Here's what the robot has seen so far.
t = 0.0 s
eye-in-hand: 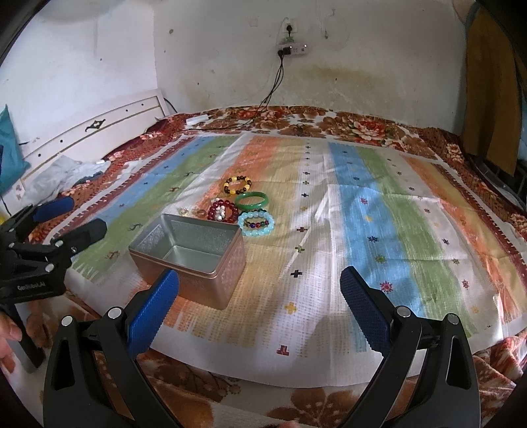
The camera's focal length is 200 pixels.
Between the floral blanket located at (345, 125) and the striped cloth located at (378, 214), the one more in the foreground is the striped cloth.
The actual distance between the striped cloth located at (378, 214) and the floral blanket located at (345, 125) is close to 72cm.
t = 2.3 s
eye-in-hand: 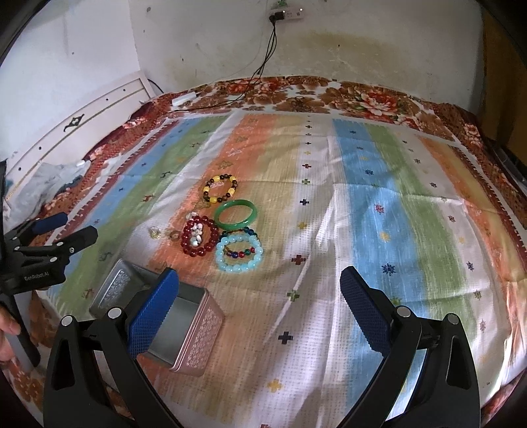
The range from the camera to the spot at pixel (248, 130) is 59cm.
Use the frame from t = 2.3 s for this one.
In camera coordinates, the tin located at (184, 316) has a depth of 22cm.
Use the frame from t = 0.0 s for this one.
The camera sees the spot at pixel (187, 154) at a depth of 72cm.
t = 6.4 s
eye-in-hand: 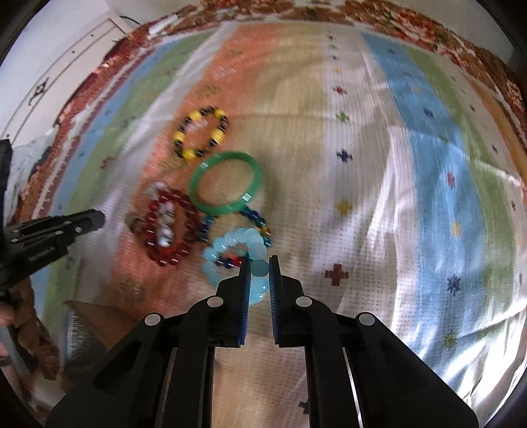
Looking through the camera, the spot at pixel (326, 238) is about 16cm away.
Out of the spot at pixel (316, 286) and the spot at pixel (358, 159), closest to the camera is the spot at pixel (316, 286).
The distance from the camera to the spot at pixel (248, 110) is 23cm.
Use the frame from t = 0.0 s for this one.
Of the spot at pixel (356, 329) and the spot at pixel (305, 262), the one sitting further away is the spot at pixel (305, 262).
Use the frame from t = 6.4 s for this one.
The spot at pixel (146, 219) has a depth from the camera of 19cm.
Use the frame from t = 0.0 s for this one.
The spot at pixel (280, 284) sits 26cm from the camera.
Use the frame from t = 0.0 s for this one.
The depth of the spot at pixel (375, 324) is 7cm.
